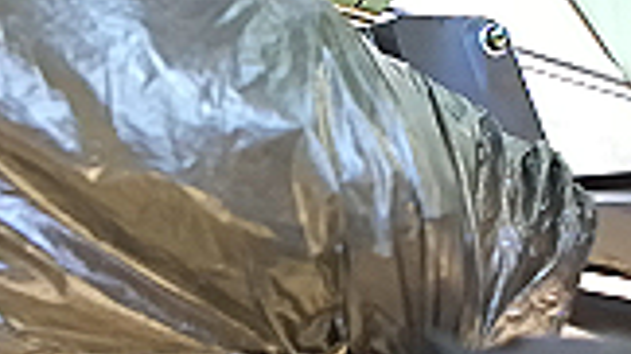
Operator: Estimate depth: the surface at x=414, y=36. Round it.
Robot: Maybe 22 in.
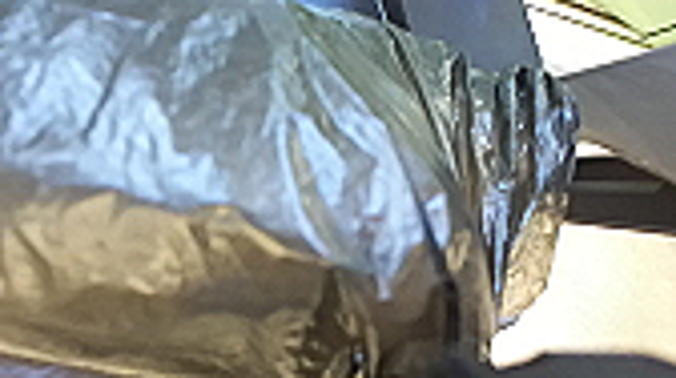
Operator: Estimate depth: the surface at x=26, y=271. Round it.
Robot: Maybe 4 in.
